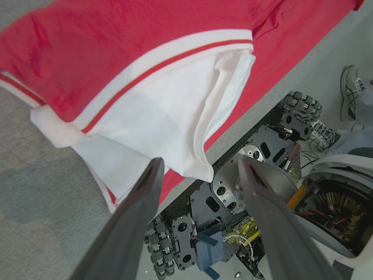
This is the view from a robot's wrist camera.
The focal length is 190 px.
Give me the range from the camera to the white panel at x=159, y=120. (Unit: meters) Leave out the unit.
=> 0.166
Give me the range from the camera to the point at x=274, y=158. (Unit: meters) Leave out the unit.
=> 0.469
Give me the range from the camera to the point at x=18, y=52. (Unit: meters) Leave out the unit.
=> 0.118
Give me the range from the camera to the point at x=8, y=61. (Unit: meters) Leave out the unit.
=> 0.117
